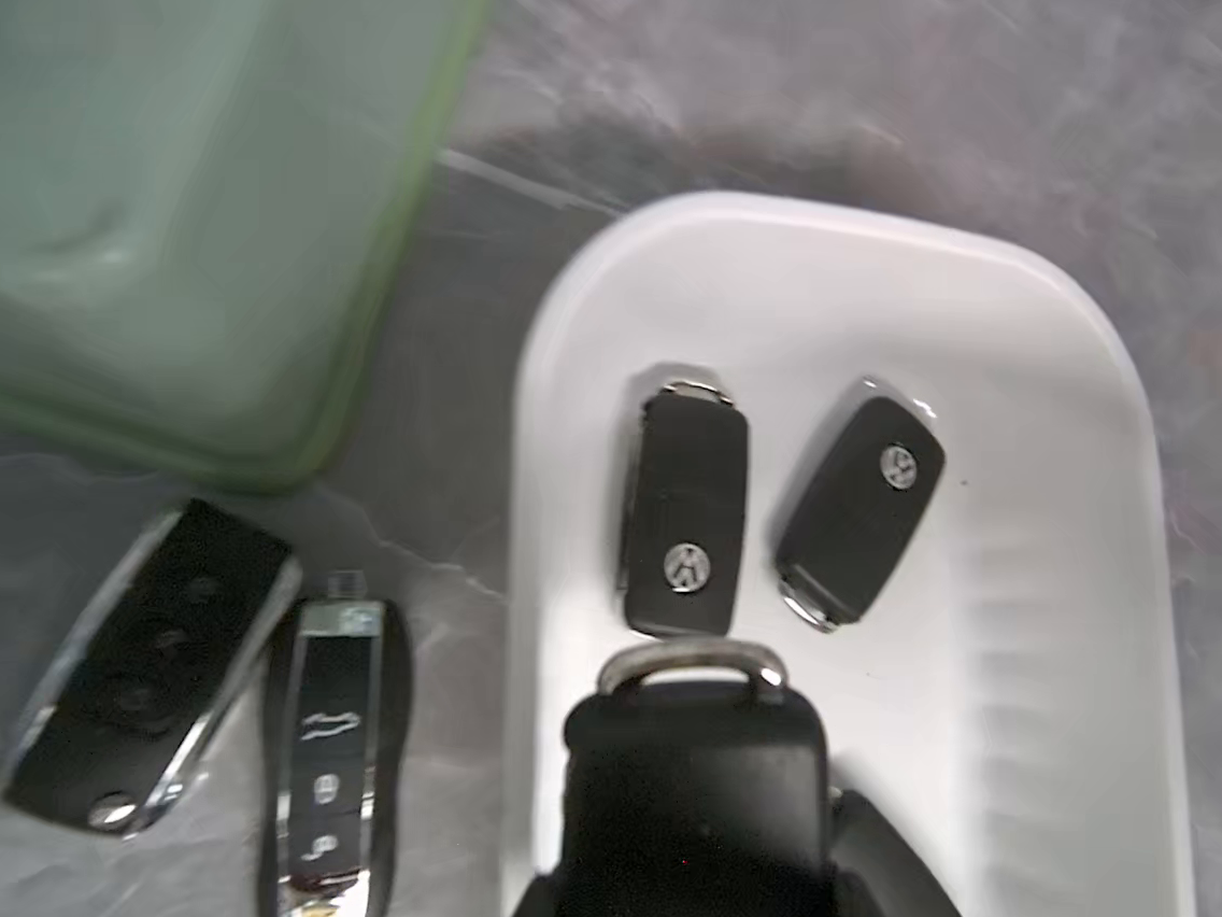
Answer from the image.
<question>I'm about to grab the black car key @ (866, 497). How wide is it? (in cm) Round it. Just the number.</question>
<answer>3</answer>
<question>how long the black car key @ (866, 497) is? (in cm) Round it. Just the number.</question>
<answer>7</answer>
